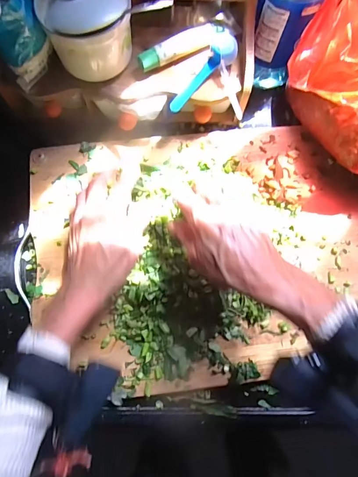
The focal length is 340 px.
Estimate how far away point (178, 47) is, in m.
0.42
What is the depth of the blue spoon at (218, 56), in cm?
42.7
